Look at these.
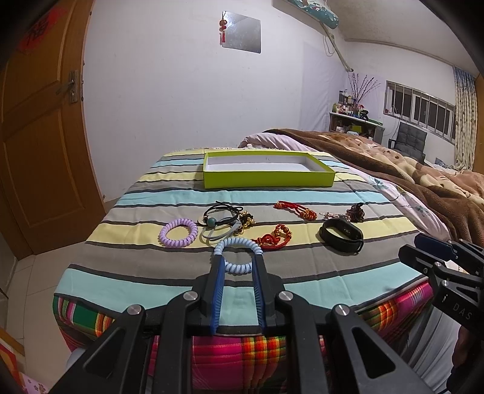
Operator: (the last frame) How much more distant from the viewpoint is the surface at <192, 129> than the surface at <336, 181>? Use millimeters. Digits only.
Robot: 909
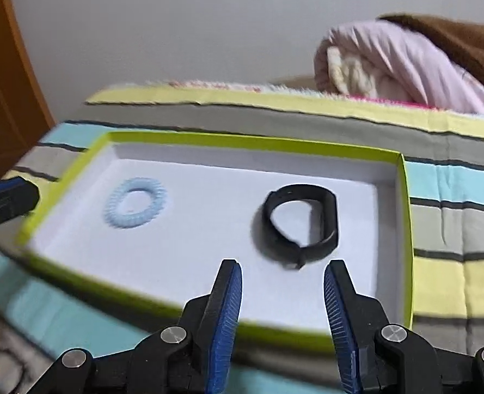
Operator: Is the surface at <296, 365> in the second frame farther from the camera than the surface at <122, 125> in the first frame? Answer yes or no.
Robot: No.
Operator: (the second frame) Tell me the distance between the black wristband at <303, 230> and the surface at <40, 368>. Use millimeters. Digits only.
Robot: 218
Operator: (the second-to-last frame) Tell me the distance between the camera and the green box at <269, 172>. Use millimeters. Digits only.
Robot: 344
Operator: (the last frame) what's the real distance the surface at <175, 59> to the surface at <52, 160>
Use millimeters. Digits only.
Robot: 989
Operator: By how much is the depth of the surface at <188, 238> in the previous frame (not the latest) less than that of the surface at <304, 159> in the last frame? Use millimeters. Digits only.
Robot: 45
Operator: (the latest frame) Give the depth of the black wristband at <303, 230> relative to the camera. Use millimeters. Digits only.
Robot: 237
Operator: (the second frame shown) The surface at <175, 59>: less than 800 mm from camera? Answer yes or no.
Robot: No.
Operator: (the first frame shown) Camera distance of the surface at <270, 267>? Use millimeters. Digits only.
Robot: 195
